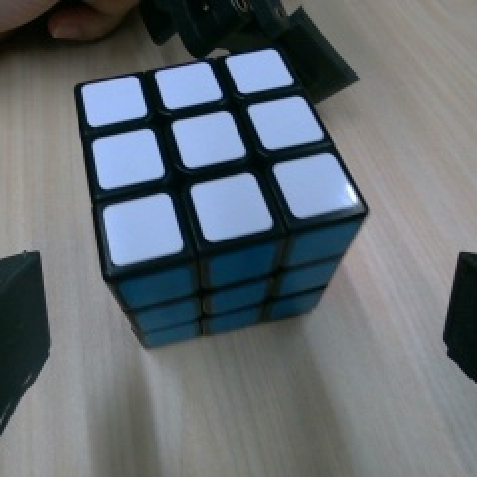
| the black-framed puzzle cube width across | 5 centimetres |
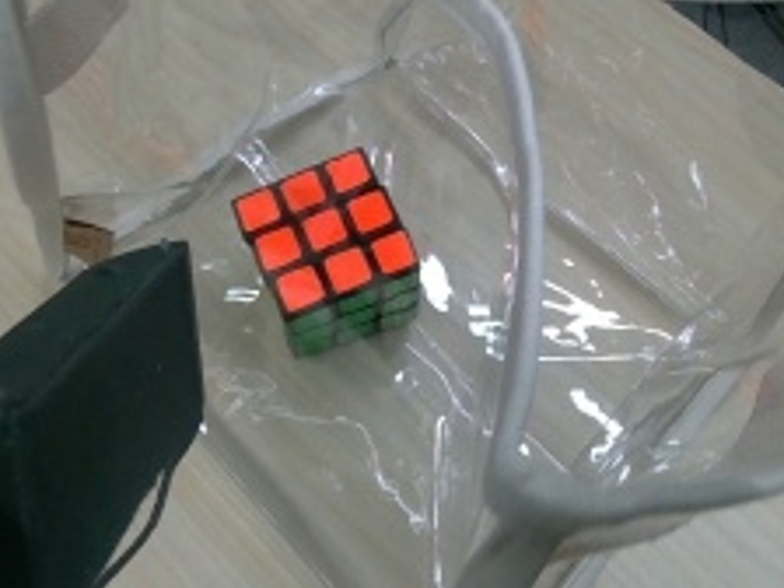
| the cube width across | 5 centimetres |
